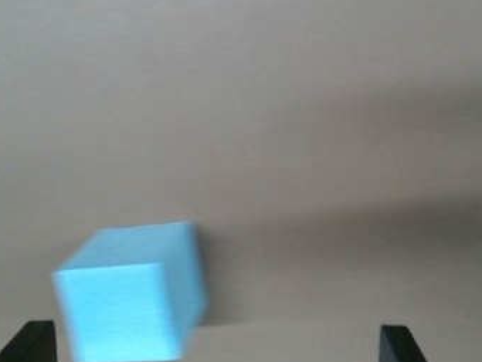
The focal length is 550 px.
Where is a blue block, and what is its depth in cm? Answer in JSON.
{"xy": [131, 293], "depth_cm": 29.0}
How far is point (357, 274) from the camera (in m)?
0.340
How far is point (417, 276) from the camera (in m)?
0.334
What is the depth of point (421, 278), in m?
0.334
